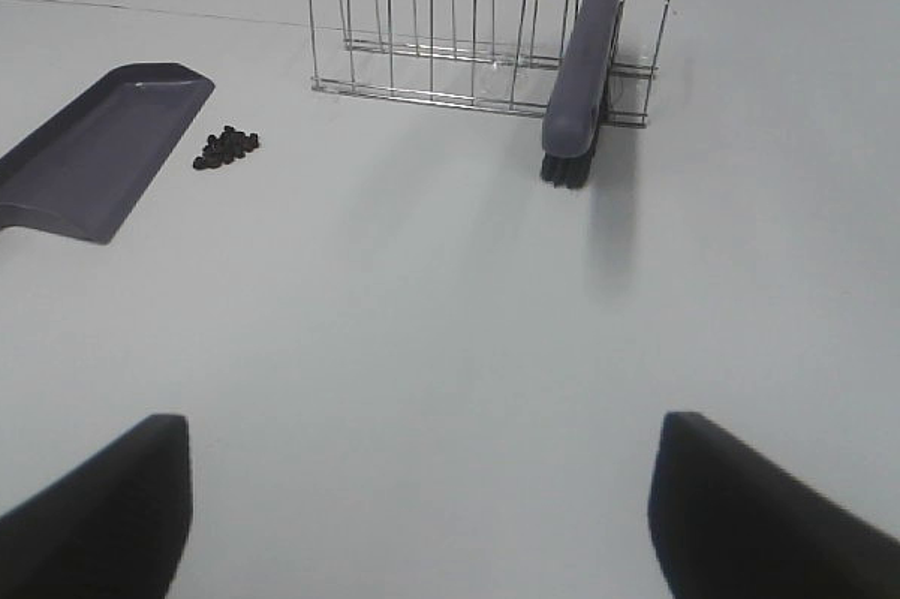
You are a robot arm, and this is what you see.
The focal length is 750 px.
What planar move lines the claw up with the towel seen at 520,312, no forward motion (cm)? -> Towel not found
